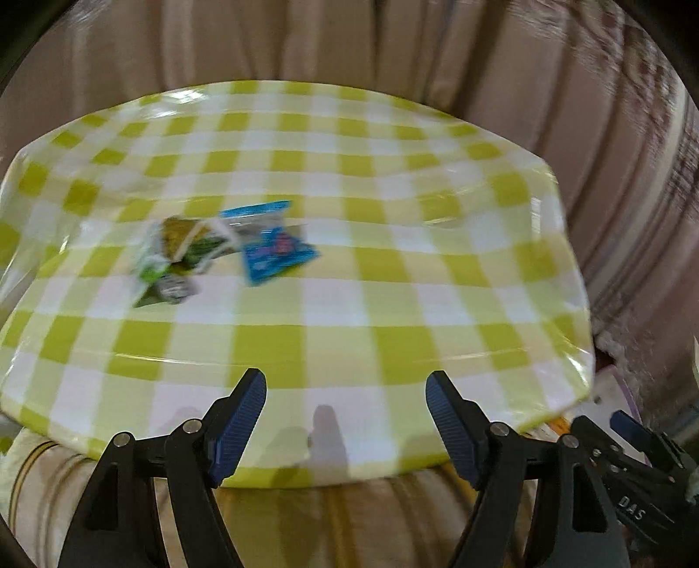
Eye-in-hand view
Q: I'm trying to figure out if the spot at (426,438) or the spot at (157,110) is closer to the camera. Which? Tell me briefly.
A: The nearer one is the spot at (426,438).
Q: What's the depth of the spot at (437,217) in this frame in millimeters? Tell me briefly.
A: The depth is 350 mm.
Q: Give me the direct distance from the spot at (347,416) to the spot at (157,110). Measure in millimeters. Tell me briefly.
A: It's about 646 mm.
